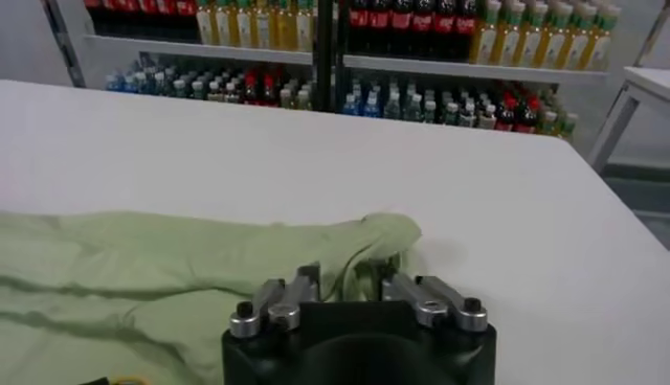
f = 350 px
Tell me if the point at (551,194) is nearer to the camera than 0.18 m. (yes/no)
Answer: no
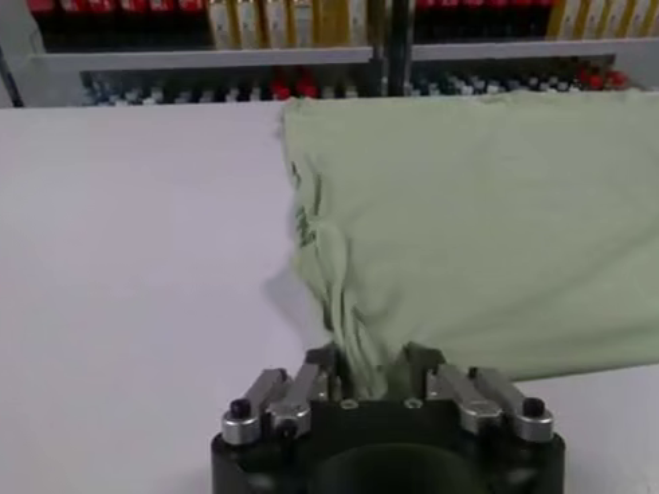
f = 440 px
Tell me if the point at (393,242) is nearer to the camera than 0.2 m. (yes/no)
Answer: no
